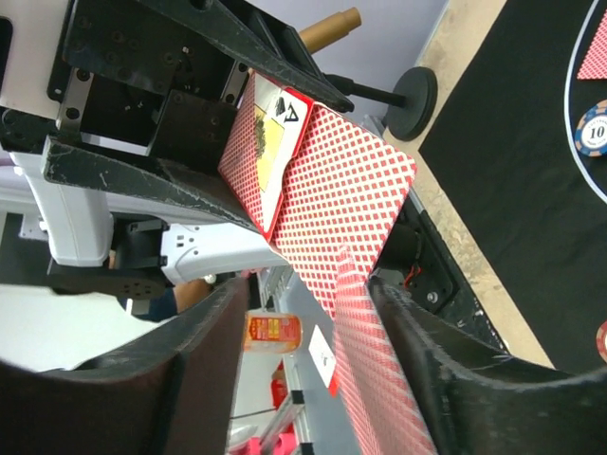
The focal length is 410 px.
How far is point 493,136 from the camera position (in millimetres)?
464

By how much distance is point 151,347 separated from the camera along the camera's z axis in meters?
0.082

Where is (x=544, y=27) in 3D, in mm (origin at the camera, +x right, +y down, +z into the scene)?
(247, -205, 416)

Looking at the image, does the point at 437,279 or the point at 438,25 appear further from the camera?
the point at 438,25

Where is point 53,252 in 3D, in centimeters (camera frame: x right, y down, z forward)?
(-26.0, 2.6, 42.8)

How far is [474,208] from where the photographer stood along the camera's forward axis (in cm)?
47.8

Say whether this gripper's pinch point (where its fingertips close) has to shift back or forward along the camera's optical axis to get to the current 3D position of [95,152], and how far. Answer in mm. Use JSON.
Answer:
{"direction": "forward", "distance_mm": 54}

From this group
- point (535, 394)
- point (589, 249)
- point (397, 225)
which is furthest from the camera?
point (397, 225)

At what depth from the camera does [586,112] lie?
0.363 m

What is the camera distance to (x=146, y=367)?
67mm

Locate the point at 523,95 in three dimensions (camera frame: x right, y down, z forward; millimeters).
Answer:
(233, -140, 432)

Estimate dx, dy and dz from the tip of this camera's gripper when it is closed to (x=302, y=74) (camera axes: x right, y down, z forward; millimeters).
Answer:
(-1, -96, 35)

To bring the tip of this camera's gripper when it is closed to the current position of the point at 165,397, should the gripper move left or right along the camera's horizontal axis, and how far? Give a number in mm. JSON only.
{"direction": "left", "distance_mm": 21}

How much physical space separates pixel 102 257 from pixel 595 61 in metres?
0.521

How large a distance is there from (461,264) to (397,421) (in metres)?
0.427

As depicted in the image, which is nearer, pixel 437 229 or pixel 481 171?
pixel 481 171

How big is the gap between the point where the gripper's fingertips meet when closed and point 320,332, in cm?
69.7

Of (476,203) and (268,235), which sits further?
(476,203)

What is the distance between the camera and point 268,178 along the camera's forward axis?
188mm

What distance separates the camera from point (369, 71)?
0.694m

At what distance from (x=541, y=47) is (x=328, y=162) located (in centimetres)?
38.8

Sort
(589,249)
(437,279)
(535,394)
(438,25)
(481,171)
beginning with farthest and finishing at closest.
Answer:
(438,25) → (437,279) → (481,171) → (589,249) → (535,394)

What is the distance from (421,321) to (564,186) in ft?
1.163

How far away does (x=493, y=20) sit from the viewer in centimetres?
48.7

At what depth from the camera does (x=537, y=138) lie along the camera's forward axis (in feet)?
1.341

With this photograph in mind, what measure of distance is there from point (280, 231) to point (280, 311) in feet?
2.954

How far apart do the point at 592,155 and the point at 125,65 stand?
1.173ft
